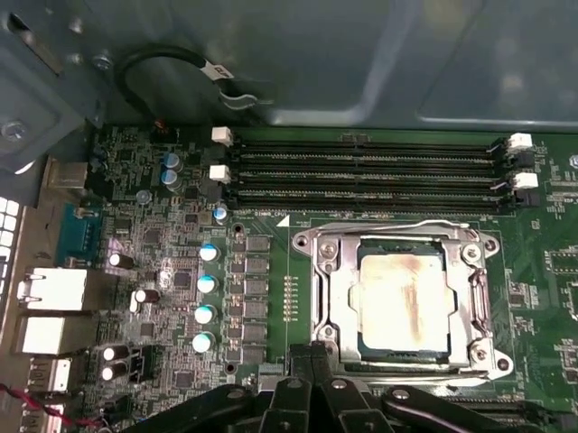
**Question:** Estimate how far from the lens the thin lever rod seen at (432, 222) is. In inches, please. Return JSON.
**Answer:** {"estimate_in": 7.0}

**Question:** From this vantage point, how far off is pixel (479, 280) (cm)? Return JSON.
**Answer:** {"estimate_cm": 16.8}

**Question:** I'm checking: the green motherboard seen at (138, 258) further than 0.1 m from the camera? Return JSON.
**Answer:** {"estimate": true}

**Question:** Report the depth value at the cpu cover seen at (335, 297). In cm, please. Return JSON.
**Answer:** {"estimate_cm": 16.7}

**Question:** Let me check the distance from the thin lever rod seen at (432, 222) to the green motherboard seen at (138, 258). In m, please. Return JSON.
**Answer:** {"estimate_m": 0.147}

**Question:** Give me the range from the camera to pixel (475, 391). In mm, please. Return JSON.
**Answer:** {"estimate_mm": 162}

